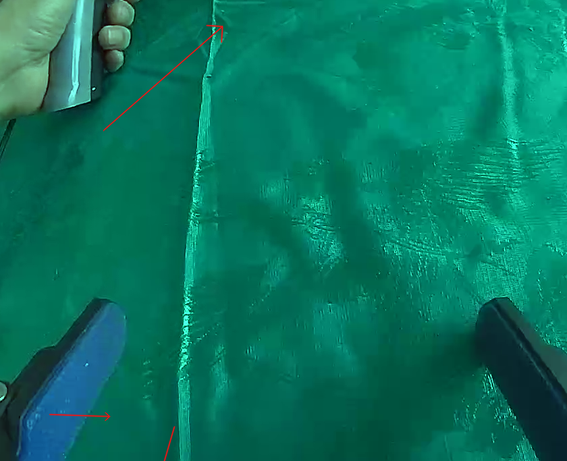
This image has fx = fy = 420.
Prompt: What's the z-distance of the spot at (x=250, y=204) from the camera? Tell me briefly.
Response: The spot at (x=250, y=204) sits about 0.157 m away.

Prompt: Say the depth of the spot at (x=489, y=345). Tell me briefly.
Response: About 0.099 m.

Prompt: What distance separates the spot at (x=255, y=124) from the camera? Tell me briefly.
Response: Its depth is about 0.180 m.

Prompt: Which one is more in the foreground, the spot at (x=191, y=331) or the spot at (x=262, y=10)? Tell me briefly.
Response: The spot at (x=191, y=331), by the look of it.

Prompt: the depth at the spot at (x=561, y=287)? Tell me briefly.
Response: The depth is 0.107 m.

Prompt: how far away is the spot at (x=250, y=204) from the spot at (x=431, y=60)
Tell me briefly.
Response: About 0.107 m, straight-line.

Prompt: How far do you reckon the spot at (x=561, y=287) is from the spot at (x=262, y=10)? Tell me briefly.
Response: That's roughly 0.228 m.

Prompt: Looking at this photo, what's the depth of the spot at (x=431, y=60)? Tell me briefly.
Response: 0.172 m from the camera.

